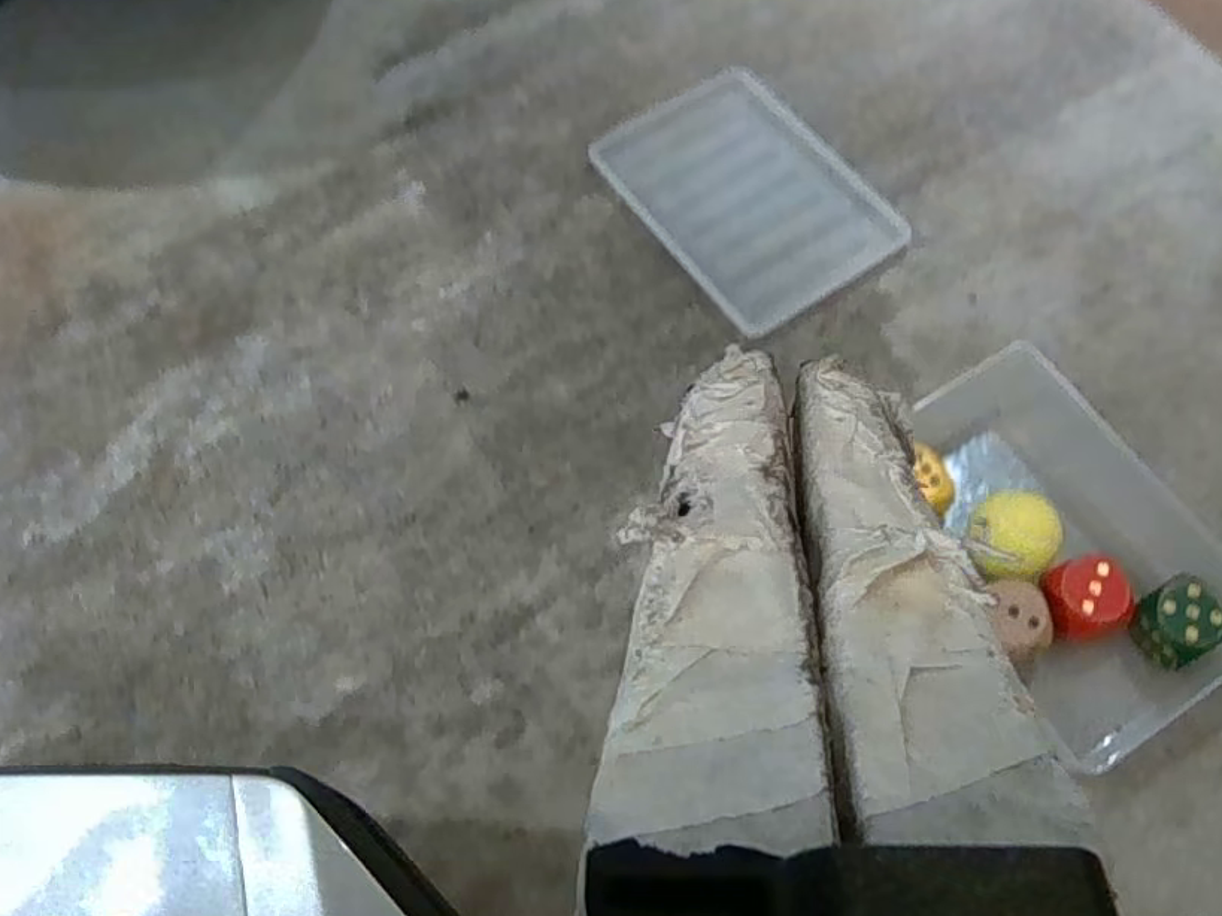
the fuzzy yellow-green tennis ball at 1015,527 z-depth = 67 centimeters
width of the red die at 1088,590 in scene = 6 centimeters
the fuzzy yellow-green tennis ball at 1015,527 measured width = 6 centimeters
